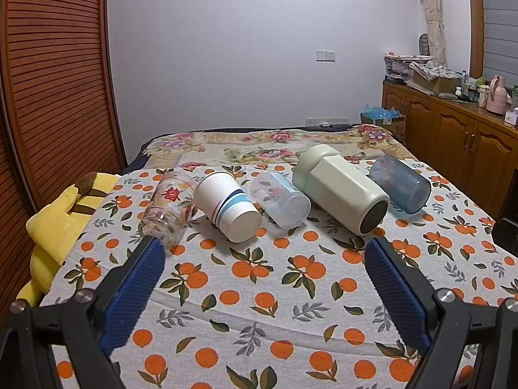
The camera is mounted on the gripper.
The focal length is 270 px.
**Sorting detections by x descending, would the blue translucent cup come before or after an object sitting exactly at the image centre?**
Before

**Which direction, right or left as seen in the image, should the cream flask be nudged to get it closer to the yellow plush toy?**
Left

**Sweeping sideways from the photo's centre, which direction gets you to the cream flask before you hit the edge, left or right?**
Right

